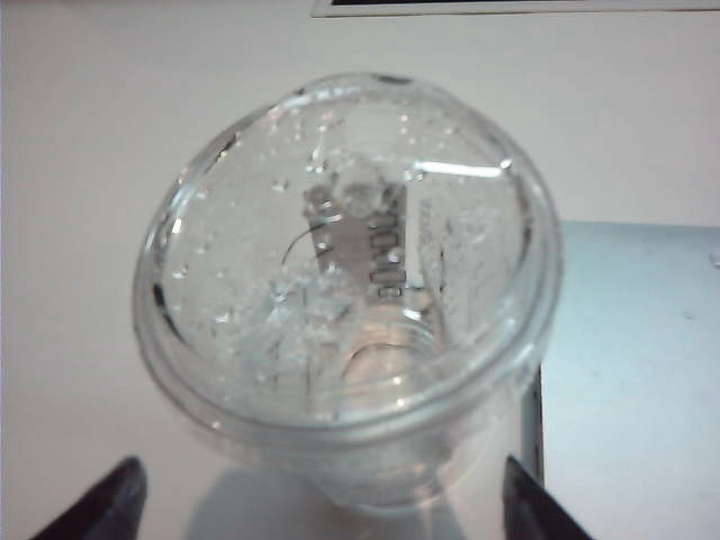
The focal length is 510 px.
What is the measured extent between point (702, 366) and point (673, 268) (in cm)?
4.3

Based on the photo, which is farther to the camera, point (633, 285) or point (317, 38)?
point (317, 38)

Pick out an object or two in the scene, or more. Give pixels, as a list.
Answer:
- coffee cup [348,291]

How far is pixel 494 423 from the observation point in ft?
0.659

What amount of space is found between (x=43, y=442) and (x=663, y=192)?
31.0 centimetres

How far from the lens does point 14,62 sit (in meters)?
0.417

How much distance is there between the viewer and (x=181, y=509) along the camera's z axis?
0.646ft

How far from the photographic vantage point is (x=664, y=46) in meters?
0.324

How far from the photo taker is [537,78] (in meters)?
0.322

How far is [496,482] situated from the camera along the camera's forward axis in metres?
0.188

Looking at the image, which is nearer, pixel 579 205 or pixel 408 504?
pixel 408 504

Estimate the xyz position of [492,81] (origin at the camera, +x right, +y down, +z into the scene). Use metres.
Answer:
(0.078, -0.121, 0.326)

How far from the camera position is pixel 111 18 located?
0.438 metres

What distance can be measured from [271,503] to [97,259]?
0.168 m

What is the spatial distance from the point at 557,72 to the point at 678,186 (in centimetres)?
11.1

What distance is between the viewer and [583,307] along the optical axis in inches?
7.96

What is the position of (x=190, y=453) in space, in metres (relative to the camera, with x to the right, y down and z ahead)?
(-0.073, 0.074, 0.209)

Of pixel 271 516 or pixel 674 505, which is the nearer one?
pixel 674 505
